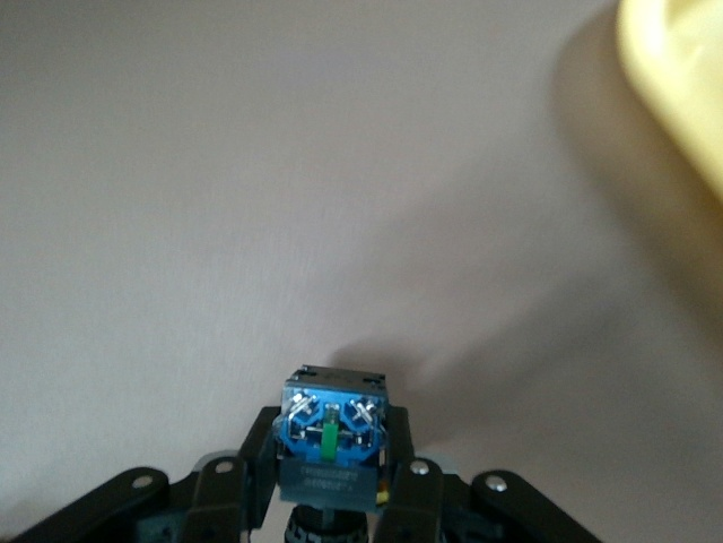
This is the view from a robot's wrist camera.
**Which is nearer in depth, the spot at (x=31, y=287) or the yellow-capped button at (x=332, y=447)? Tell me briefly.**
the yellow-capped button at (x=332, y=447)

**The spot at (x=558, y=501): how much farther than the spot at (x=351, y=416)? (Unit: cm) Tell me briefly.**
By about 4.3 centimeters.

**depth of the spot at (x=159, y=132)
(Unit: cm) Tell me briefly.**
Looks like 19.6 centimeters.

**What distance separates the spot at (x=231, y=17) from the camera? (Unit: cm) Tell me briefly.**
It's 19.2 centimeters away.

**The spot at (x=538, y=158) is how far from the camera? (Unit: cm) Tell me briefly.**
Depth: 17.6 centimeters.

**Please report the distance between the lens and the spot at (x=513, y=120). (Unit: cm) Tell me briefly.**
The spot at (x=513, y=120) sits about 17.7 centimeters away.

